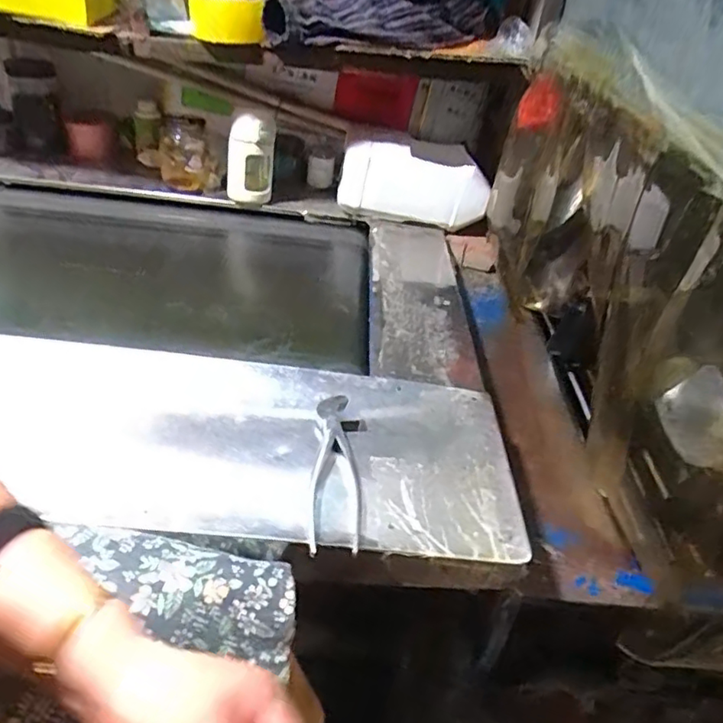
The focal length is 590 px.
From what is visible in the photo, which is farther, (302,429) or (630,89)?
(630,89)

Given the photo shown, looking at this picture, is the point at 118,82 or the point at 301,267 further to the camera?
the point at 118,82

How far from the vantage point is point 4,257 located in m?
0.945

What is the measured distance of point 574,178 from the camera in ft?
3.177

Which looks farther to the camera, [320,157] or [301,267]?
[320,157]

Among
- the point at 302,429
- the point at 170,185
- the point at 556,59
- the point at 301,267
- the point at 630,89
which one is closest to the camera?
the point at 302,429

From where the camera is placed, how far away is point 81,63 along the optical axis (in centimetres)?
111.2

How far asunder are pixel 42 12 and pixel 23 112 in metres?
0.333

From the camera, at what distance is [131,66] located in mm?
1108

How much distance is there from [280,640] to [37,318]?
2.014ft

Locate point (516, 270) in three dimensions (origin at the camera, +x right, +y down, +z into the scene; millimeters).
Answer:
(285, -168, 1092)

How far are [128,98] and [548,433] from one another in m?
0.977

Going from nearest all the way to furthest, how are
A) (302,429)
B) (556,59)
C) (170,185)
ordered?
1. (302,429)
2. (556,59)
3. (170,185)

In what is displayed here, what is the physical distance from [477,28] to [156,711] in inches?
41.22

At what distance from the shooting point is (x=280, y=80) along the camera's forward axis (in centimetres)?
107.2

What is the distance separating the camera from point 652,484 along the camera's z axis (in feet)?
2.375

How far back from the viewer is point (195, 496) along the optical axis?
548 mm

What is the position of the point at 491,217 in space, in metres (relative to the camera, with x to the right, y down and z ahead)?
(0.234, -0.259, 1.064)

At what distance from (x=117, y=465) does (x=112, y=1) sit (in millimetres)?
687

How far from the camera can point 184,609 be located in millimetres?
393

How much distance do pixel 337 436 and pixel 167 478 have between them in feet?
0.542

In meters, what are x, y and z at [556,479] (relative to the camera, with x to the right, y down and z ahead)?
(0.220, 0.133, 0.667)

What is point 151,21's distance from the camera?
2.804 ft
